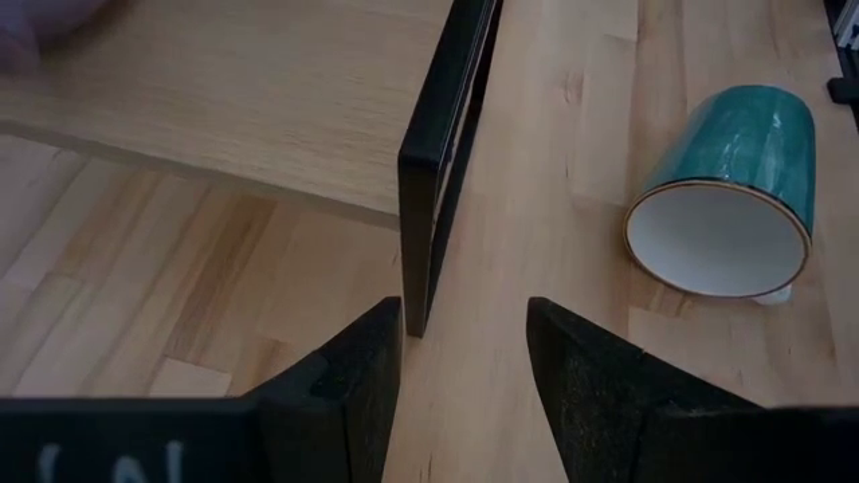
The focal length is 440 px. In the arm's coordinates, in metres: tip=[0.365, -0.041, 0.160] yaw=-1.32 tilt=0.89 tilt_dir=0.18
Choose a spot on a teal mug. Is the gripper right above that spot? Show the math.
Teal mug: pixel (720, 216)
Where the gripper would land: (427, 425)
Error right in the image ≈ 0.160 m
Error up in the image ≈ 0.099 m
Image right, in the arm's axes = (cos(yaw), sin(yaw)) = (cos(-1.32), sin(-1.32)) = (0.248, -0.969)
Image up, in the arm's axes = (-sin(yaw), cos(yaw)) = (0.969, 0.248)
Move = error right × image right + error up × image up = 0.160 × (0.248, -0.969) + 0.099 × (0.969, 0.248) = (0.136, -0.130) m
Target = tip + move = (0.365, -0.041) + (0.136, -0.130) = (0.501, -0.171) m
Distance to move = √(0.136² + (-0.130)²) = 0.188 m
Lined up (within 0.02 m)? 0.188 ≥ 0.02, so no
